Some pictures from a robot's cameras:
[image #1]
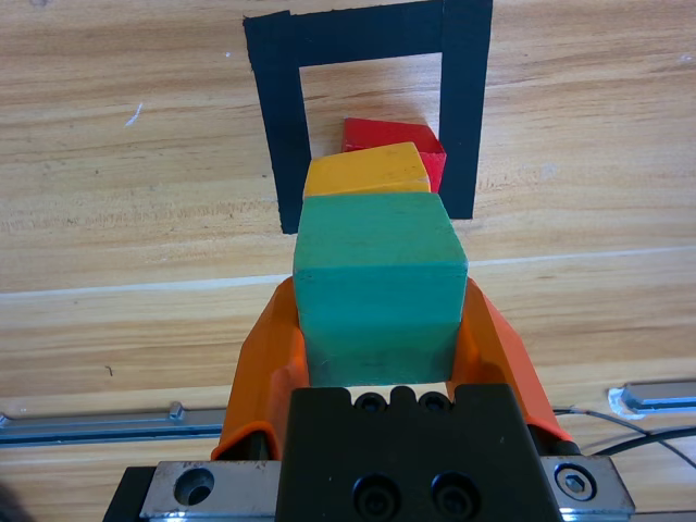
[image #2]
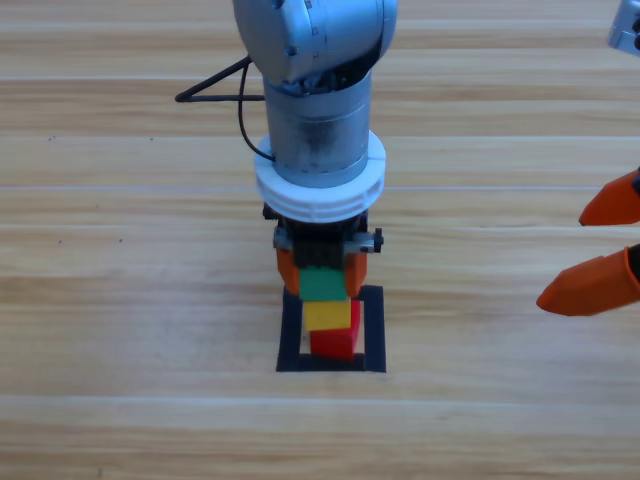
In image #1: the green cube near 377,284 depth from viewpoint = 4.0 inches
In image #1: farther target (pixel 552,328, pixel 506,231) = pixel 552,328
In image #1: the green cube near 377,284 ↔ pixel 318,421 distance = 1.5 inches
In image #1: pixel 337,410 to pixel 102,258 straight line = 8.5 inches
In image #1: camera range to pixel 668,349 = 11.2 inches
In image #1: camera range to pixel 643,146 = 8.1 inches
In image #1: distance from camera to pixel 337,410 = 3.0 inches
